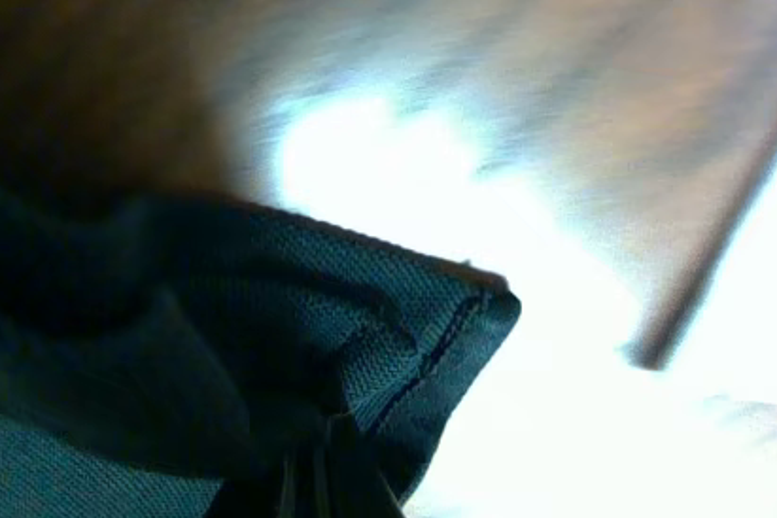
Relative to the end effector, the cloth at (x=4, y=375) falls on the left.
Viewed through the wrist-mounted camera, the cloth is displaced vertically from the gripper's boresight by 2 cm up.
